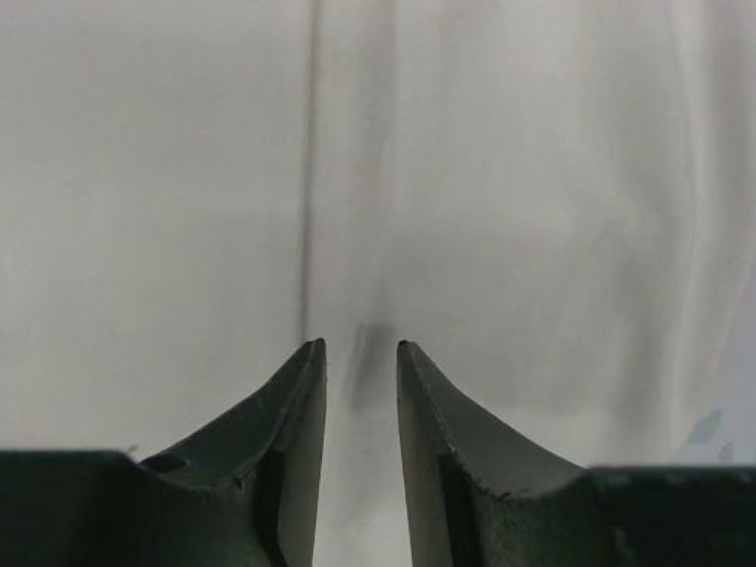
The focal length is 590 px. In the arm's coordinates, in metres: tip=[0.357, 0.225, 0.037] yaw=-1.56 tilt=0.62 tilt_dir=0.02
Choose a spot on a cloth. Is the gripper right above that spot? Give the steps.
Cloth: pixel (182, 149)
Spot straight below the gripper: (361, 325)
Offset right in the picture ≈ -0.047 m
Offset up in the picture ≈ 0.051 m
Picture right, in the arm's axes = (cos(yaw), sin(yaw)) = (cos(-1.56), sin(-1.56)) = (0.011, -1.000)
Picture up, in the arm's axes = (-sin(yaw), cos(yaw)) = (1.000, 0.011)
Move = offset right · picture right + offset up · picture up = -0.047 · (0.011, -1.000) + 0.051 · (1.000, 0.011) = (0.050, 0.048) m
New position = tip + move = (0.357, 0.225) + (0.050, 0.048) = (0.407, 0.273) m
Distance to move = √(0.050² + 0.048²) = 0.069 m
Lined up (within 0.02 m)? 0.069 ≥ 0.02, so no
